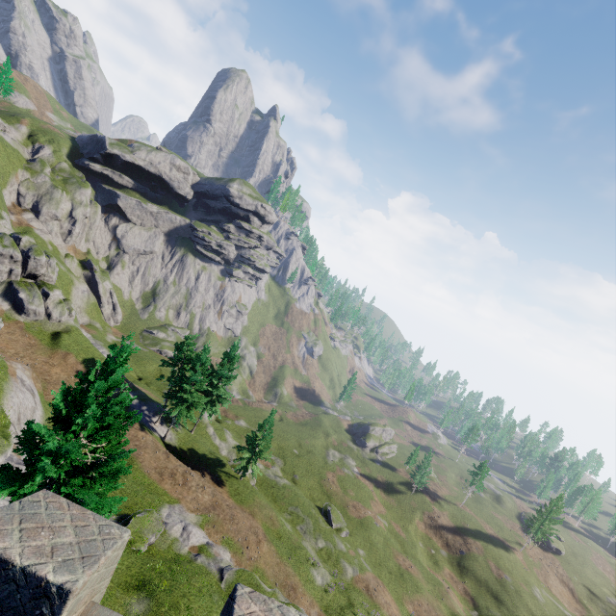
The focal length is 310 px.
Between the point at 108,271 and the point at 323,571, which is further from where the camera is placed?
the point at 108,271

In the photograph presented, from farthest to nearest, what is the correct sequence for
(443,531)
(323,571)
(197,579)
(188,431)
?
(443,531) > (188,431) > (323,571) > (197,579)

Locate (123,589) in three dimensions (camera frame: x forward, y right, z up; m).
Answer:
(18.36, -10.99, -16.78)

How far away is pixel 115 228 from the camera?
71.1m

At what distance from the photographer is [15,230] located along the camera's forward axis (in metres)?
50.6

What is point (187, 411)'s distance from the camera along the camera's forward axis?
126 ft

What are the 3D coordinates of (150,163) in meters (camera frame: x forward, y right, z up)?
(72.44, -37.01, 34.07)

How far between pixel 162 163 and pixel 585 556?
139154mm

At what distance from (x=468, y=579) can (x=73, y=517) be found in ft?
241

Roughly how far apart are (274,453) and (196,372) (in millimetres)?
28387

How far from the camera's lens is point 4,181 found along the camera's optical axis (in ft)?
175

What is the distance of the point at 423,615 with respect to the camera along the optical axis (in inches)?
1548

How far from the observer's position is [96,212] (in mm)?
67188

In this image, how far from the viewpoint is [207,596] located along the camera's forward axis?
20.5m

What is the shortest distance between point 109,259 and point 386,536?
7752cm

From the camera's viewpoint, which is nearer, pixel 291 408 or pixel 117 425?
pixel 117 425

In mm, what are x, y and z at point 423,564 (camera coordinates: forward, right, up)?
(50000, 18672, -41641)

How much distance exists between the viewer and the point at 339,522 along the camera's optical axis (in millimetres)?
44938

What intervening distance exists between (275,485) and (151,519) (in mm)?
25893

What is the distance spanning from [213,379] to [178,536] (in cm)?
1761

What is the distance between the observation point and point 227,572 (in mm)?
23969

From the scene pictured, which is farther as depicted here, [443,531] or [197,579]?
[443,531]

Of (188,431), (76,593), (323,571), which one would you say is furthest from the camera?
(188,431)
